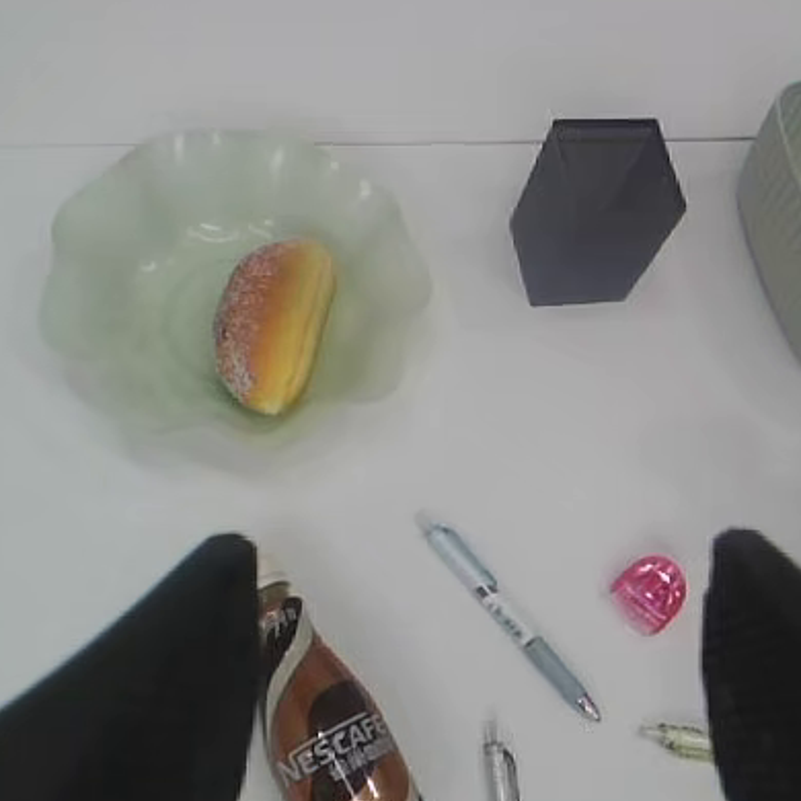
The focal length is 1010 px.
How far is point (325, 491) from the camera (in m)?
0.593
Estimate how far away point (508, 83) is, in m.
0.784
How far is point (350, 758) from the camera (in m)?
0.472
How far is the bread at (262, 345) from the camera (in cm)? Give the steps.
True span ≈ 10.5 cm
Opposite edges: (245, 406), (293, 240)
Span in the image = √((293 − 245)² + (406 − 240)²) = 173 px
Distance from the camera = focal length × true span ÷ span in the image = 1010 × 10.5 ÷ 173 = 61.3 cm
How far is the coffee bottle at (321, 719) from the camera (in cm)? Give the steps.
True span ≈ 5.3 cm
Opposite edges: (266, 747), (369, 695)
Span in the image = √((369 − 266)² + (747 − 695)²) = 115 px
Distance from the camera = focal length × true span ÷ span in the image = 1010 × 5.3 ÷ 115 = 46.5 cm
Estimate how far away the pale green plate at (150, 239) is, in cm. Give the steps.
True span ≈ 21.4 cm
Opposite edges: (51, 267), (428, 301)
Span in the image = √((428 − 51)² + (301 − 267)²) = 379 px
Distance from the camera = focal length × true span ÷ span in the image = 1010 × 21.4 ÷ 379 = 57.0 cm
